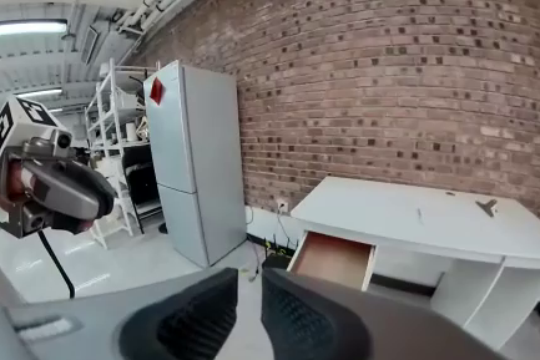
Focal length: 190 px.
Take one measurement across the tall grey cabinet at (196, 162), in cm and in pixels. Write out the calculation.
True size ≈ 71.7 cm
Edge pixels: (153, 166), (240, 160)
Apparent size = √((240 - 153)² + (166 - 160)²) = 87 px
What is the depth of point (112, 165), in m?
2.202
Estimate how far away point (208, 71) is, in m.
1.211
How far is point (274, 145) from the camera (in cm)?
143.8
